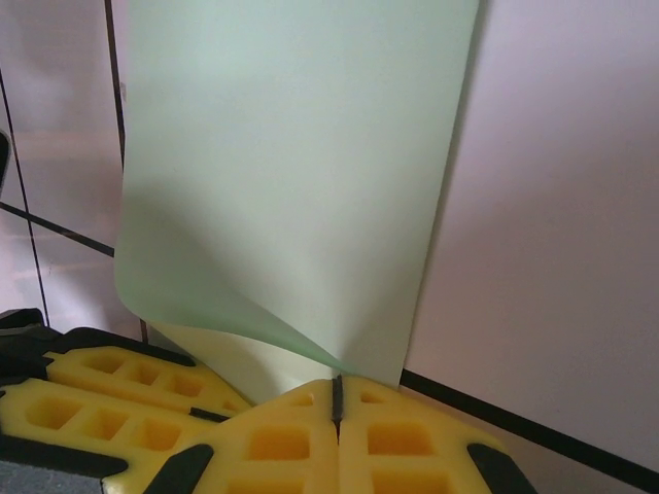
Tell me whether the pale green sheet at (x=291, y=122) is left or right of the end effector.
Left

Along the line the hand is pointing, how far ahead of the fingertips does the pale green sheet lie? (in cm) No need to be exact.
2 centimetres

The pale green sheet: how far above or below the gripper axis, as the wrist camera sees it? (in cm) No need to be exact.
6 centimetres up

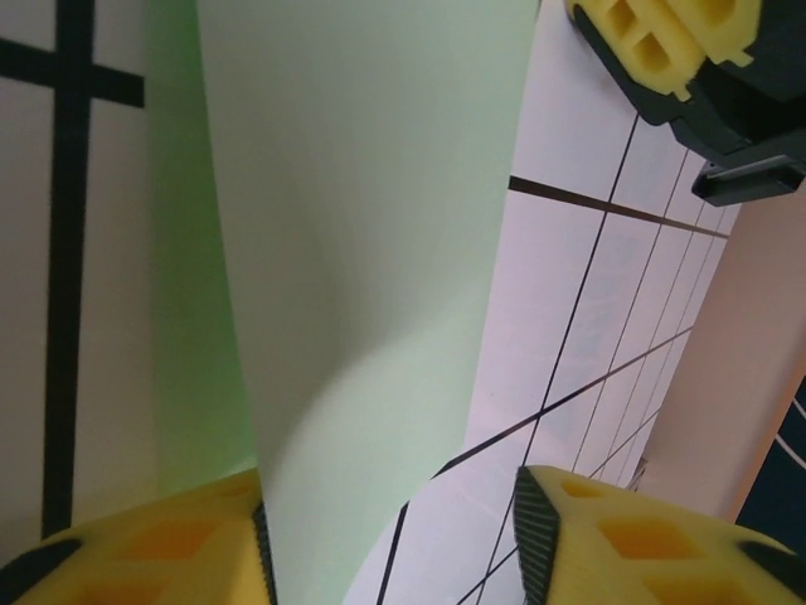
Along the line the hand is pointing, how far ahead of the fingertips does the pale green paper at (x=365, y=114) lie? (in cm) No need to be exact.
5 centimetres

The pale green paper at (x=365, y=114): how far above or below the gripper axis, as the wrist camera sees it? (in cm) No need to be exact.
6 centimetres up

